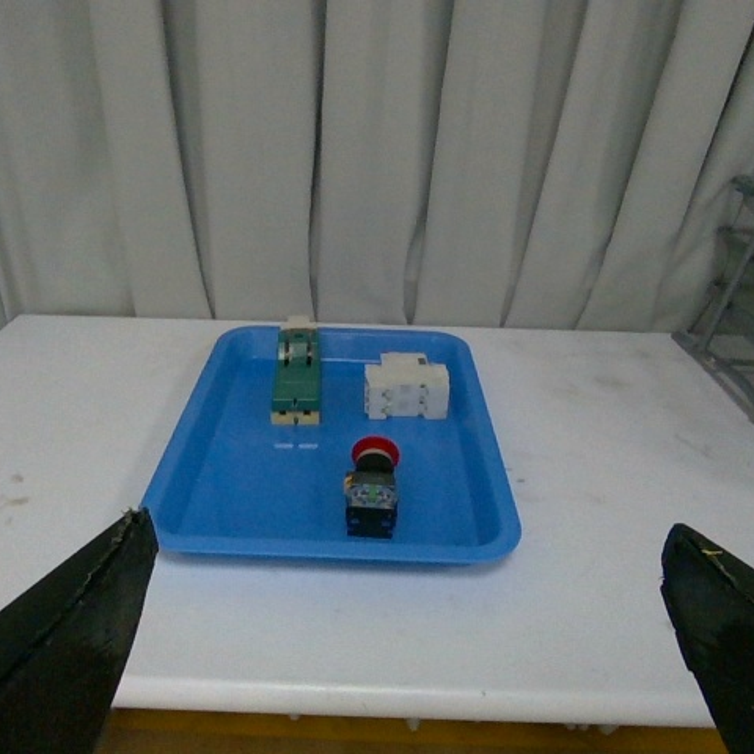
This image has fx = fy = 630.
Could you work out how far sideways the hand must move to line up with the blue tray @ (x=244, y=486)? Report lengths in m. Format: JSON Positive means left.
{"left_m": 0.085}
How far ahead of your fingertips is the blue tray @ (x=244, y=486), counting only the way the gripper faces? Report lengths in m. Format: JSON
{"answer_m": 0.320}
